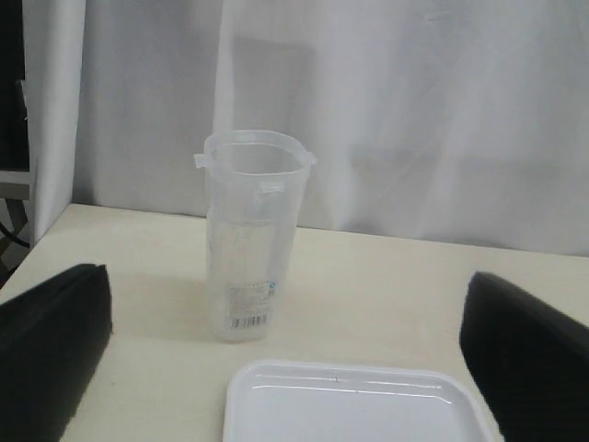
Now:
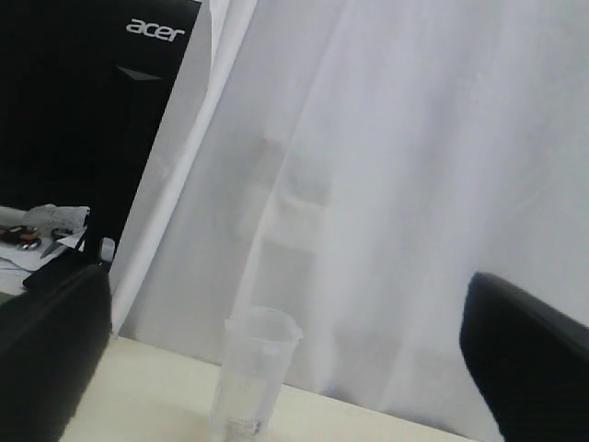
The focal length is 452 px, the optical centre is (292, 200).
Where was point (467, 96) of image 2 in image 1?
out of view
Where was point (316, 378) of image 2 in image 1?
[334, 214]
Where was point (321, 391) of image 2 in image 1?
[341, 227]
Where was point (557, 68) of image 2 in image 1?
out of view
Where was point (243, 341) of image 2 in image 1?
[227, 178]
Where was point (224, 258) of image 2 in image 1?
[183, 75]
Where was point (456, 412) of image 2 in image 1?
[509, 224]
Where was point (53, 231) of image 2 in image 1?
out of view
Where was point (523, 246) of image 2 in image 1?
out of view
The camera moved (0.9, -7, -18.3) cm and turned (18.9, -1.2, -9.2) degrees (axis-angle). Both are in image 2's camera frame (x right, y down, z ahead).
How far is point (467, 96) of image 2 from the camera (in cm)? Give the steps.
Match in image 1: out of view, so can't triangulate
Depth ≈ 61.2 cm
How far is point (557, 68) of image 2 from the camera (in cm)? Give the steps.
Match in image 1: out of view, so can't triangulate
Depth ≈ 60.5 cm
